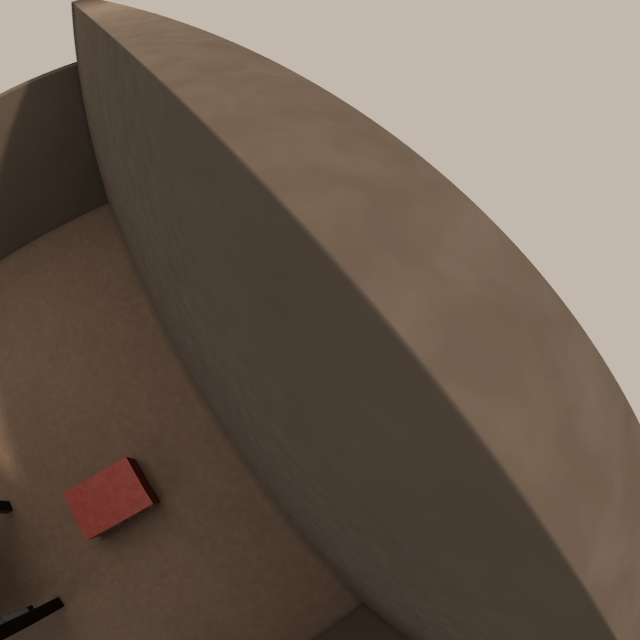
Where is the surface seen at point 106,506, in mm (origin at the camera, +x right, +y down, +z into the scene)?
(-1159, 1012, 1262)

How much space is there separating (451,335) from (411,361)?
2.2 cm

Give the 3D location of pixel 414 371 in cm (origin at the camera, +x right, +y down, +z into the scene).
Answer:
(3.6, 2.0, 11.7)

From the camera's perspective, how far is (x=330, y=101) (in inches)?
8.20

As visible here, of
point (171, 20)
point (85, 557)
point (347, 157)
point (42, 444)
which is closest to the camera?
point (347, 157)

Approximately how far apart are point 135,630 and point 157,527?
770 millimetres

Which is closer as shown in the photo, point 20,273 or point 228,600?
point 228,600

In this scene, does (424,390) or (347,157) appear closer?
(424,390)

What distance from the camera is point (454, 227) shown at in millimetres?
159

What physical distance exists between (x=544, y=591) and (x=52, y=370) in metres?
2.529

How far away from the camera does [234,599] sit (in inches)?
51.58

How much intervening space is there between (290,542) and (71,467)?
1.435m

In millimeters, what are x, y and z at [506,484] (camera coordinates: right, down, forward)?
(73, 64, 99)

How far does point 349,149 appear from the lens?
173 mm

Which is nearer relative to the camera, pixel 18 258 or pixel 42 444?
pixel 42 444

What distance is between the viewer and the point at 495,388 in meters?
0.114

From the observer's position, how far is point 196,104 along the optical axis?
0.560 feet

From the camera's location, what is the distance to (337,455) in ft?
0.798

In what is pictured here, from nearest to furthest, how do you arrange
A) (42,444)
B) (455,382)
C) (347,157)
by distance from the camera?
(455,382) → (347,157) → (42,444)

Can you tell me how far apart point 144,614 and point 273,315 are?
2193mm

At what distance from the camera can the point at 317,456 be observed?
0.295 metres

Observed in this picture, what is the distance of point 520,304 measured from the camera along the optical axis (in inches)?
5.63

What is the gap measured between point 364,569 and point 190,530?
146.5cm
